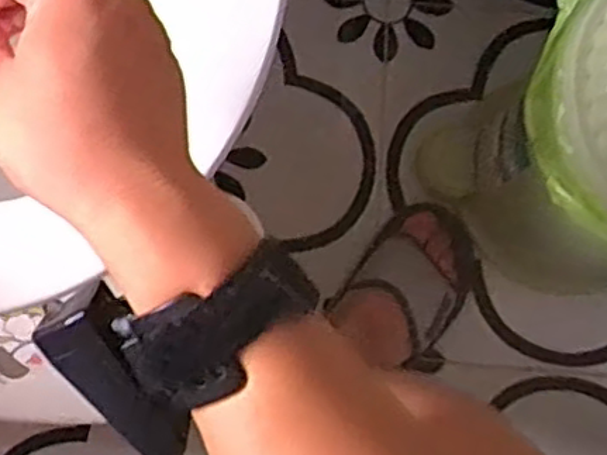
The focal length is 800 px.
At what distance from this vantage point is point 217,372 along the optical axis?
0.26 m

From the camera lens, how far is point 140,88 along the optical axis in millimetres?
288

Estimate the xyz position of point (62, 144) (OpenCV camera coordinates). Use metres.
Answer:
(-0.083, -0.028, 0.266)

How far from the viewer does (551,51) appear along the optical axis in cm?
65.4

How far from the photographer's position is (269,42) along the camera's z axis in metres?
0.46

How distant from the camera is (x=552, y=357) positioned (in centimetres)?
83.2

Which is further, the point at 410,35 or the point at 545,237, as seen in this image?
the point at 410,35

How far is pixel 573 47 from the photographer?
2.007 ft

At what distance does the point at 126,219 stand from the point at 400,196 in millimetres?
627

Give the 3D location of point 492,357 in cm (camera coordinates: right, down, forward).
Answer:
(18.5, 12.8, 84.4)

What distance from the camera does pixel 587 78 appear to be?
0.59 meters

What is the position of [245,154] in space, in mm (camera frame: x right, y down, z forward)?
(-65, -82, 881)

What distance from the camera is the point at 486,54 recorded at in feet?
3.01

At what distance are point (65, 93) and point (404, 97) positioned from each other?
678 millimetres

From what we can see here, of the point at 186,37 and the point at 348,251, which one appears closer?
the point at 186,37

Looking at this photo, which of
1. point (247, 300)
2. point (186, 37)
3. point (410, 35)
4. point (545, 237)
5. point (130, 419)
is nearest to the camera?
point (247, 300)

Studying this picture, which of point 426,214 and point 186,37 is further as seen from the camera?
point 426,214

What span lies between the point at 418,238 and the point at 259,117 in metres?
0.22

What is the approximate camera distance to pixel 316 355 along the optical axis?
0.873 feet

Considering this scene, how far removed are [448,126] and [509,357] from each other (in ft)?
0.82

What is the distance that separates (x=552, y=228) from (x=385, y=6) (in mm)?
308

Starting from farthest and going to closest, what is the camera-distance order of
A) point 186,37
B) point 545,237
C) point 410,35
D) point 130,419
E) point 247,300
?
point 410,35
point 545,237
point 186,37
point 130,419
point 247,300

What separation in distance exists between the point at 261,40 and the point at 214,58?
3.2 cm
